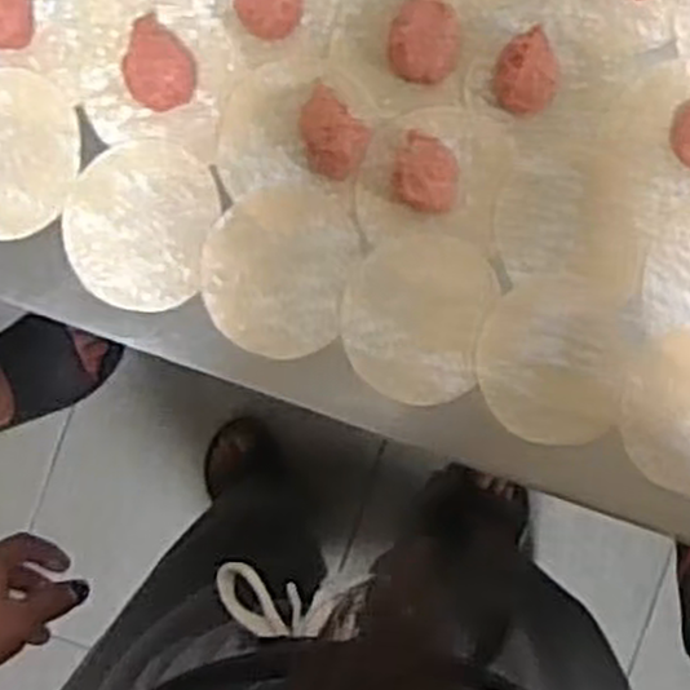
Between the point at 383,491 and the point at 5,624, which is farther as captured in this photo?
the point at 383,491

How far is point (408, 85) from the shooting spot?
20.61 inches

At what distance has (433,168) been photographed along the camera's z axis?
0.499m

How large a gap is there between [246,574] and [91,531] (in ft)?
2.980

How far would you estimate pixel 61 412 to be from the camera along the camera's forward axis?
4.389ft

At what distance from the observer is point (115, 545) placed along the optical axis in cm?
130.9

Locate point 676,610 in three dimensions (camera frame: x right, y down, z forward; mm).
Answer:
(420, 336, 1266)

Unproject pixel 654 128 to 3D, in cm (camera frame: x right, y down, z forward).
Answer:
(15.7, -11.0, 51.5)

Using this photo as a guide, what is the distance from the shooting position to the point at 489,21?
0.520 meters

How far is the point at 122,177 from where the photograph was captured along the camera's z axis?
1.755 feet

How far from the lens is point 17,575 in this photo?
60.6 centimetres

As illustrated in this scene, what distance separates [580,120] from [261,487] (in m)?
0.868

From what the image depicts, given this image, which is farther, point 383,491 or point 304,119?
point 383,491

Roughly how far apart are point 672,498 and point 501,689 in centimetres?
18.5

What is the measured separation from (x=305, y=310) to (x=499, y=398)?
0.108m

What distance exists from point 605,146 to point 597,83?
1.26 inches

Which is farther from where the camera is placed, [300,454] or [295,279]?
[300,454]

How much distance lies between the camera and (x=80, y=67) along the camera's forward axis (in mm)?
539

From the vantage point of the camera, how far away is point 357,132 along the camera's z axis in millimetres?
506

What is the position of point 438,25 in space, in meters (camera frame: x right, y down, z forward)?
(0.047, -0.159, 0.511)

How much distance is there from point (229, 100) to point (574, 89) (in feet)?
0.578
